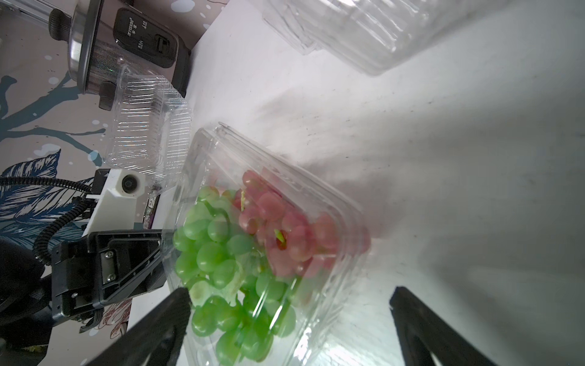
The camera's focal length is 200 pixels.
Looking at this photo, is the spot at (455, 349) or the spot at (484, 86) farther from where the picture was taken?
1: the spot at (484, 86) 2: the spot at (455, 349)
1
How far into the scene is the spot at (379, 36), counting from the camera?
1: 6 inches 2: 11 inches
1
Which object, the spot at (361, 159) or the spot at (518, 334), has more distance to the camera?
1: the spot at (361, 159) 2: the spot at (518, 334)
1
